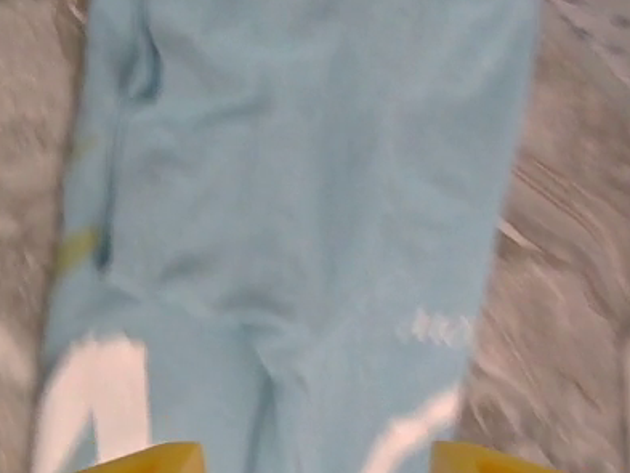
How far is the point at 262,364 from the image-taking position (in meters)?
0.28

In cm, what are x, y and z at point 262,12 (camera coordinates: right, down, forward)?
(-2.2, -9.1, 25.4)

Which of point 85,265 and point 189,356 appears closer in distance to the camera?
point 85,265

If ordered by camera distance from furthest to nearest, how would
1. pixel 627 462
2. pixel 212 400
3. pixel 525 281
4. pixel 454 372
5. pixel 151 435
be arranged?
pixel 627 462
pixel 525 281
pixel 454 372
pixel 212 400
pixel 151 435

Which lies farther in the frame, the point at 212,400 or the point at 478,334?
the point at 478,334

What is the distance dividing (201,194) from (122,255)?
3.9cm

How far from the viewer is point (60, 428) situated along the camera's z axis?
0.23 metres

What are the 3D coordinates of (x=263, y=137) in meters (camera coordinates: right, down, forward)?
(-0.022, -0.041, 0.263)

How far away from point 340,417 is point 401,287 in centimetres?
7.0

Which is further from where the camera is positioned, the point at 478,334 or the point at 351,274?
the point at 478,334

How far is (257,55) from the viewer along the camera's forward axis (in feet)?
0.84

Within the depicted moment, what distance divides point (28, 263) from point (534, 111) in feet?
0.90

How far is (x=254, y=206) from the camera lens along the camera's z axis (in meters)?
0.27

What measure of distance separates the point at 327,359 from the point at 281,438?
0.04 m

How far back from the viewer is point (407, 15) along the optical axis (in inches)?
11.61

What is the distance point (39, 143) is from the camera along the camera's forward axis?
0.22 metres

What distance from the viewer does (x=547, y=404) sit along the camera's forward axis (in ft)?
1.30

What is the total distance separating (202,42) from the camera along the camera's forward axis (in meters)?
0.24

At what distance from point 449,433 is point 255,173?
18.7cm

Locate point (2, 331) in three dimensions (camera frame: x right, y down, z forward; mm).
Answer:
(-109, 33, 217)

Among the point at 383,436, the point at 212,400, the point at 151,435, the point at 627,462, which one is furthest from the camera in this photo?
the point at 627,462

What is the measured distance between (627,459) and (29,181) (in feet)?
1.47

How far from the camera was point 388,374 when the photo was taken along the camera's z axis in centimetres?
31.9
